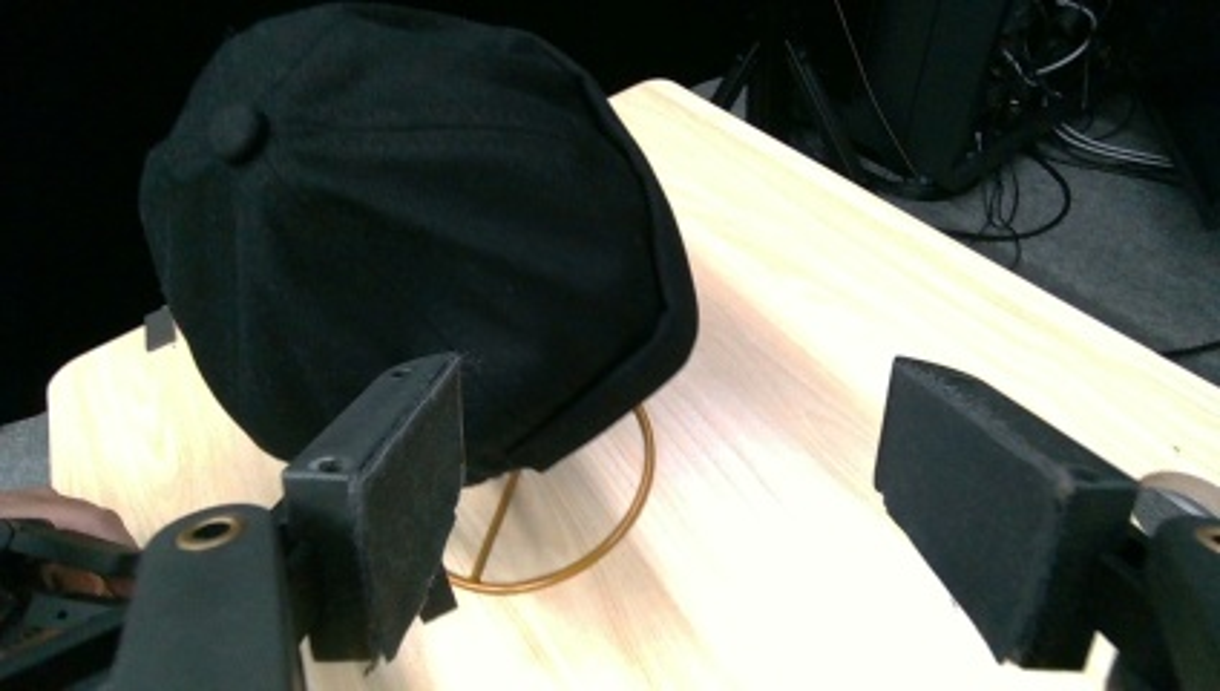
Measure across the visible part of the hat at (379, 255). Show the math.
Real span ≈ 15.4 cm
Endpoints: (191, 346), (627, 137)
Span in pixels = √((627 − 191)² + (346 − 137)²) = 484 px
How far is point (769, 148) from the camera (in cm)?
54.6
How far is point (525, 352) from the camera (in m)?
0.186
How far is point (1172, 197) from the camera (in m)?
1.345
